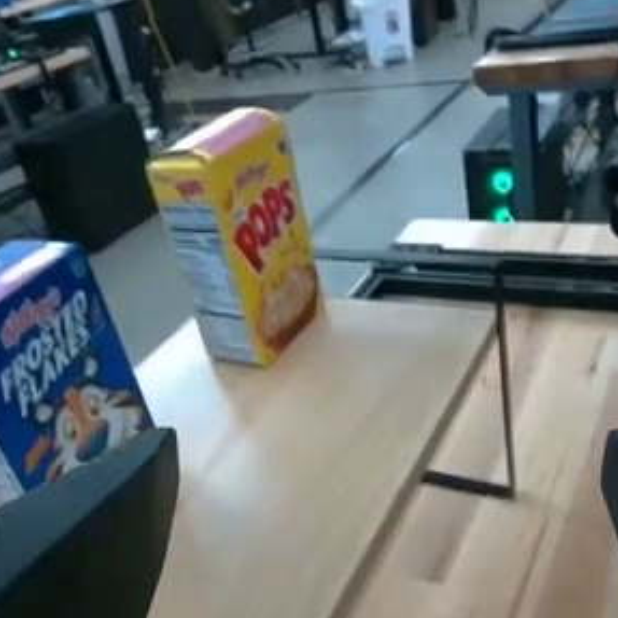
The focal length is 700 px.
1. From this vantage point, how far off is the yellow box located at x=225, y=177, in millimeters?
348 mm
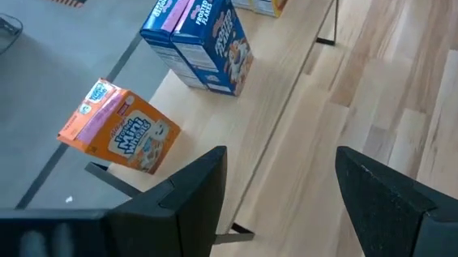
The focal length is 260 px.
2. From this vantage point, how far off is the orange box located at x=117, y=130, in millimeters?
266 mm
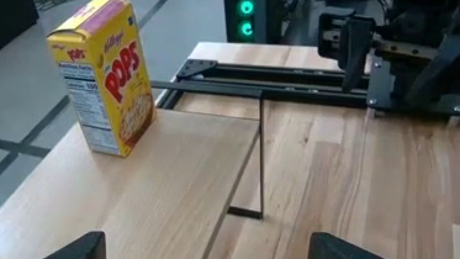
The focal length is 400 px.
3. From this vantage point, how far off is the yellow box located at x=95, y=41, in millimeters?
313 mm
